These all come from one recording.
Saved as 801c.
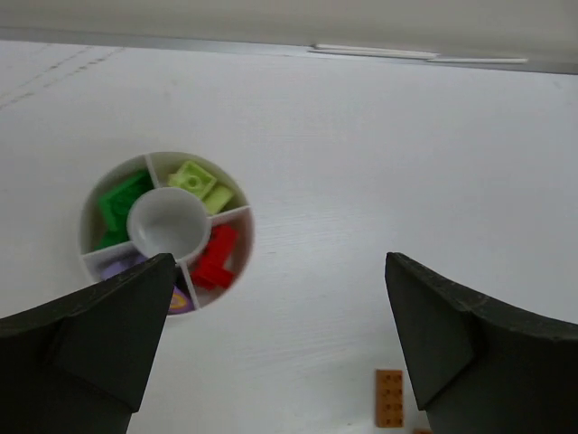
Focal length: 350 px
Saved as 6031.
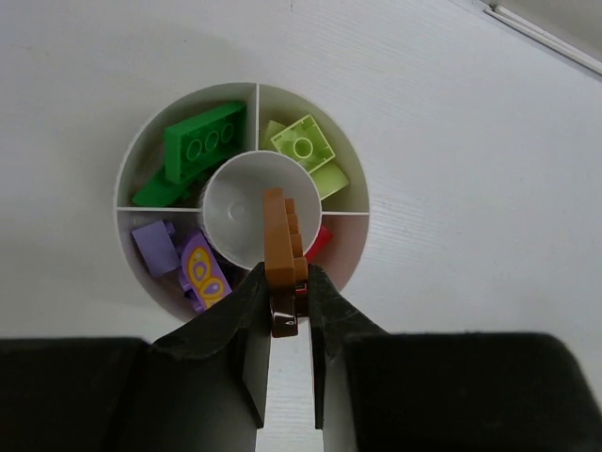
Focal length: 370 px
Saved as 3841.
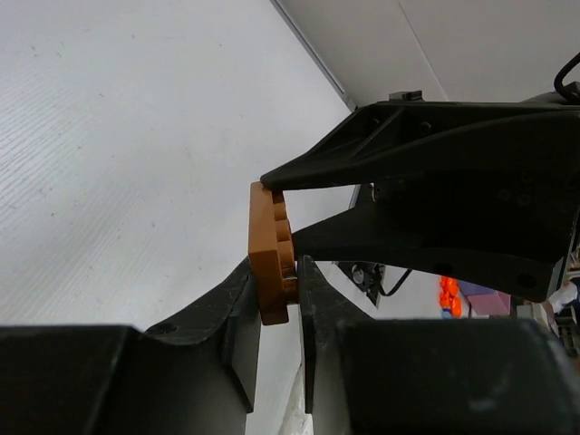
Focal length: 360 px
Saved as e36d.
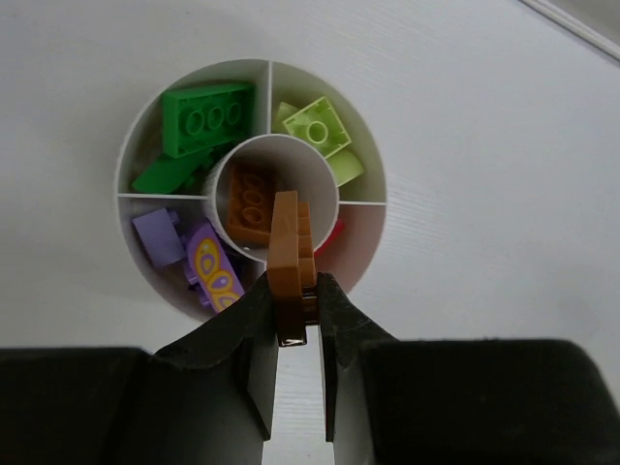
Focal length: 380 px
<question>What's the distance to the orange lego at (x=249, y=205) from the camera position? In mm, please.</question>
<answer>220 mm</answer>
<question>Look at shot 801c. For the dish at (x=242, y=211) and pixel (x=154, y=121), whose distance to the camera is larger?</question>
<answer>pixel (x=154, y=121)</answer>
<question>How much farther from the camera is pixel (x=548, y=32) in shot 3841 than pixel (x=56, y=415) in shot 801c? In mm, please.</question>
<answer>486 mm</answer>
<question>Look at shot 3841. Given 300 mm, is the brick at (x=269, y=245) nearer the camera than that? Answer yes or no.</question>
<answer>yes</answer>
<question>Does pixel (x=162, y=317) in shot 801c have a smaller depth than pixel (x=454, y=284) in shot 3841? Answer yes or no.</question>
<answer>yes</answer>
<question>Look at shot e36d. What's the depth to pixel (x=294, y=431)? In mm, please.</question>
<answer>324 mm</answer>
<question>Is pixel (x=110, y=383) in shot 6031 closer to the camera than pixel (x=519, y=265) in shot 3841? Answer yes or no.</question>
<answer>yes</answer>
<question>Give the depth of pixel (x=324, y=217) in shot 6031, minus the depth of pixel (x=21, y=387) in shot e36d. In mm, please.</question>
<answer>231 mm</answer>
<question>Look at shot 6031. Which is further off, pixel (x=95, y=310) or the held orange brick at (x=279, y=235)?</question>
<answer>pixel (x=95, y=310)</answer>
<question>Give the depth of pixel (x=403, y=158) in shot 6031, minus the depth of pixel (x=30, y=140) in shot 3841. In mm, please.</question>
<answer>71 mm</answer>
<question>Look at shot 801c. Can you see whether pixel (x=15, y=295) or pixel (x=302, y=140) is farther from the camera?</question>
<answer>pixel (x=302, y=140)</answer>
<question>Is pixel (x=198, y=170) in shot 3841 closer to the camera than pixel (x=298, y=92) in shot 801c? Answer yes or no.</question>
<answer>yes</answer>
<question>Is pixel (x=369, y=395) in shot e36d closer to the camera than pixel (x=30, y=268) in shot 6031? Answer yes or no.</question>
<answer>yes</answer>
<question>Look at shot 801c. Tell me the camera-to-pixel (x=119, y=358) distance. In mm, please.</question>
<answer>103 mm</answer>
